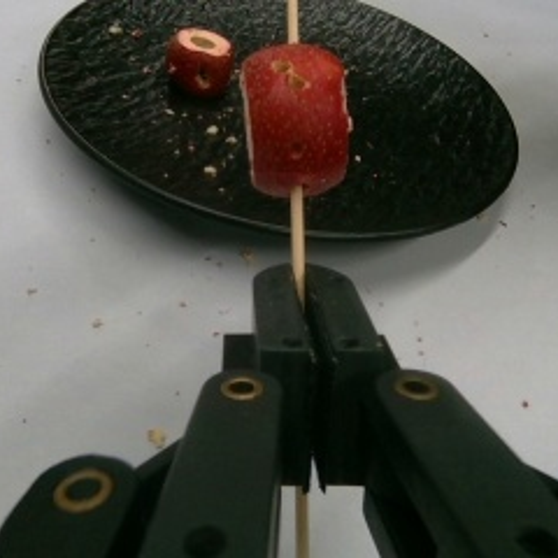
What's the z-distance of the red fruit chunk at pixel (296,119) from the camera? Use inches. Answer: About 3.3 inches.
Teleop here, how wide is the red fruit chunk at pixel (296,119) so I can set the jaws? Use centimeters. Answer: roughly 1.7 centimeters
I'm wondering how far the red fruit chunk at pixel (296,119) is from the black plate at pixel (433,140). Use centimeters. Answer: Around 16.5 centimeters, point to point.
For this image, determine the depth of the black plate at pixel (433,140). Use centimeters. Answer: I'd say 22.5 centimeters.
